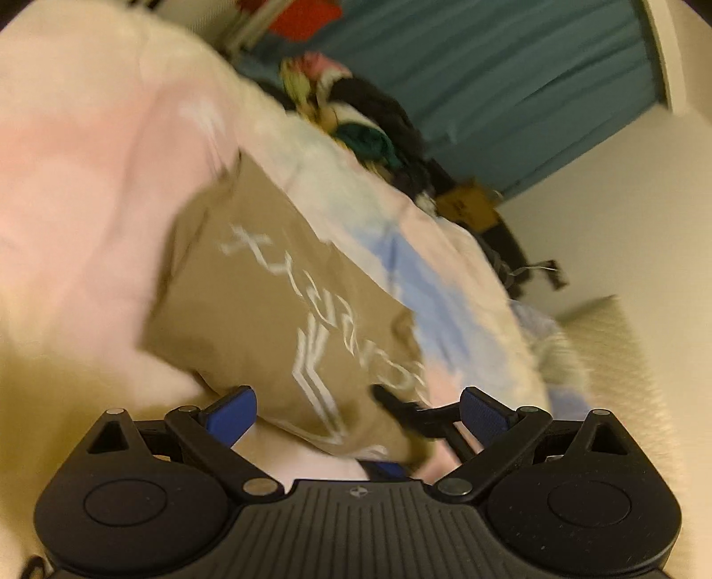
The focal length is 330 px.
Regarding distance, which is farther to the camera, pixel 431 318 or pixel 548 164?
pixel 548 164

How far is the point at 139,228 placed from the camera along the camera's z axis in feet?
0.62

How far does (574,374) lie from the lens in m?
0.98

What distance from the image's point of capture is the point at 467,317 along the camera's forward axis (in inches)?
24.42

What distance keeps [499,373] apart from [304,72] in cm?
128.1

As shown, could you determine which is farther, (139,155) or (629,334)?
(629,334)

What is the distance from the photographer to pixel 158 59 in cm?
27.1

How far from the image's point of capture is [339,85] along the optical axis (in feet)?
3.32

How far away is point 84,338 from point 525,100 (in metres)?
2.03

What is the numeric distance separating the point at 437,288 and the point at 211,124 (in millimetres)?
432

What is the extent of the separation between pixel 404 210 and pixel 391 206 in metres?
0.05

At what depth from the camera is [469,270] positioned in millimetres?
759

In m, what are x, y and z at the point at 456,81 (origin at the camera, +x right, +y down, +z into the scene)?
(0.476, -1.157, 1.346)

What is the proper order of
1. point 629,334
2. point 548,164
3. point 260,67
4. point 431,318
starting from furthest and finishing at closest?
1. point 548,164
2. point 629,334
3. point 260,67
4. point 431,318

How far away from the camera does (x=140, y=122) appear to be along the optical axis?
9.05 inches

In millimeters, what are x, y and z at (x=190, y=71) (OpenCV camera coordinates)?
(-229, -317, 311)

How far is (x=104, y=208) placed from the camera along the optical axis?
0.18 meters

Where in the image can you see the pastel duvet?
[89, 156]
